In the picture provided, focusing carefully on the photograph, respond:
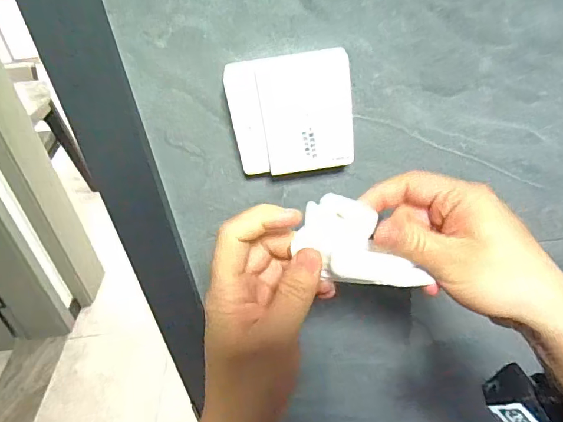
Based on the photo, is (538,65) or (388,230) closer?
(388,230)

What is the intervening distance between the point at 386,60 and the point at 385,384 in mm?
402

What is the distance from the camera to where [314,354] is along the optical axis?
0.509 m

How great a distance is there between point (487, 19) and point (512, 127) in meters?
0.093

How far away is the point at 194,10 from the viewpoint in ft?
0.910

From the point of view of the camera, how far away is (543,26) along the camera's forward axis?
29.7 centimetres

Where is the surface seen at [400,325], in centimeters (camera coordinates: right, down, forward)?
(13.2, 12.7, 49.2)

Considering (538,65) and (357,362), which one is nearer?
(538,65)

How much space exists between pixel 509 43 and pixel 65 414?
71.56 inches

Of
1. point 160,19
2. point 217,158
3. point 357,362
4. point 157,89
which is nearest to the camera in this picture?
point 160,19

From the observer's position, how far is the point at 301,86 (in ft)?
0.988

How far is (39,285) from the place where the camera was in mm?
1817

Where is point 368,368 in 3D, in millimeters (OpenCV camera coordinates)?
(104, 186, 529)

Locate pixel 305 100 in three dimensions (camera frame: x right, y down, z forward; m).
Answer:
(0.017, -0.078, 0.306)

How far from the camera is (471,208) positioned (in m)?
0.254

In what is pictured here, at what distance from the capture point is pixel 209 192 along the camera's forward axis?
0.365 meters

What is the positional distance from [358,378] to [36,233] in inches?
63.23

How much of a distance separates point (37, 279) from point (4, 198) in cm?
38.4

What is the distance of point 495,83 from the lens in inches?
12.56

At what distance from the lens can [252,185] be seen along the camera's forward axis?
0.363 meters

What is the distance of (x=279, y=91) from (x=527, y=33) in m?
0.178

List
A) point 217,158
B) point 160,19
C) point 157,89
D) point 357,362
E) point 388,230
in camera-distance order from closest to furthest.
point 388,230 < point 160,19 < point 157,89 < point 217,158 < point 357,362

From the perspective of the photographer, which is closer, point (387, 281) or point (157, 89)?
point (387, 281)
